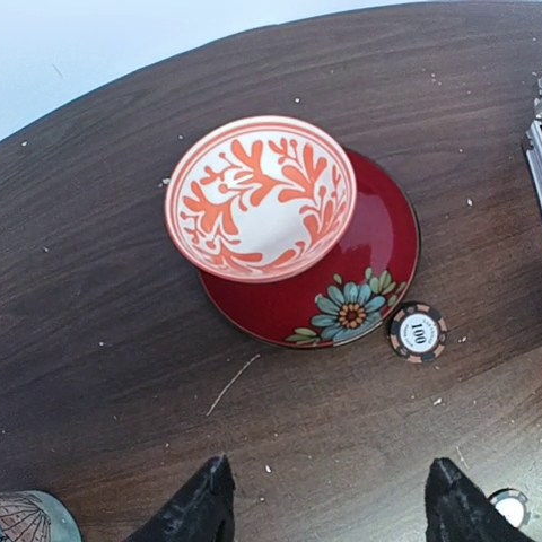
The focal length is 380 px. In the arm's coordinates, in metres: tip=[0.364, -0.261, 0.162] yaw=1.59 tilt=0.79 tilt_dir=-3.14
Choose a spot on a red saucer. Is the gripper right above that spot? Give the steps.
Red saucer: pixel (335, 302)
Where the gripper would land: (325, 445)
Gap right in the picture: about 0.007 m
Gap up in the picture: about 0.096 m
Picture right, in the arm's axes = (cos(yaw), sin(yaw)) = (cos(1.59), sin(1.59)) = (-0.019, 1.000)
Picture up, in the arm's axes = (-sin(yaw), cos(yaw)) = (-1.000, -0.019)
Move = gap right * picture right + gap up * picture up = 0.007 * (-0.019, 1.000) + 0.096 * (-1.000, -0.019) = (-0.096, 0.005) m
Goal = tip + move = (0.364, -0.261) + (-0.096, 0.005) = (0.268, -0.256) m
Length of the move = sqrt((-0.096)^2 + 0.005^2) = 0.096 m
Lined up (within 0.02 m)? 0.096 >= 0.02, so no
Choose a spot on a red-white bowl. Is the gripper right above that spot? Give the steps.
Red-white bowl: pixel (261, 200)
Where the gripper would land: (325, 445)
Gap right in the picture: about -0.046 m
Gap up in the picture: about 0.164 m
Picture right, in the arm's axes = (cos(yaw), sin(yaw)) = (cos(1.59), sin(1.59)) = (-0.019, 1.000)
Picture up, in the arm's axes = (-sin(yaw), cos(yaw)) = (-1.000, -0.019)
Move = gap right * picture right + gap up * picture up = -0.046 * (-0.019, 1.000) + 0.164 * (-1.000, -0.019) = (-0.163, -0.049) m
Goal = tip + move = (0.364, -0.261) + (-0.163, -0.049) = (0.201, -0.310) m
Length of the move = sqrt((-0.163)^2 + (-0.049)^2) = 0.170 m
Lined up (within 0.02 m)? 0.170 >= 0.02, so no
